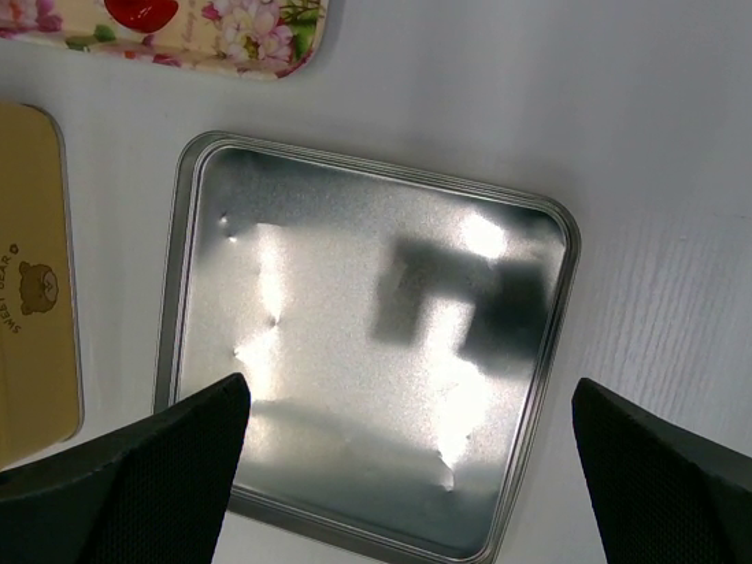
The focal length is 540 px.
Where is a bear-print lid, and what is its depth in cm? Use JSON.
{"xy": [28, 367], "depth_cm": 26.1}
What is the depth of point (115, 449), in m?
0.092
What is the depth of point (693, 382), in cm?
23.0
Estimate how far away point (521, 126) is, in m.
0.225
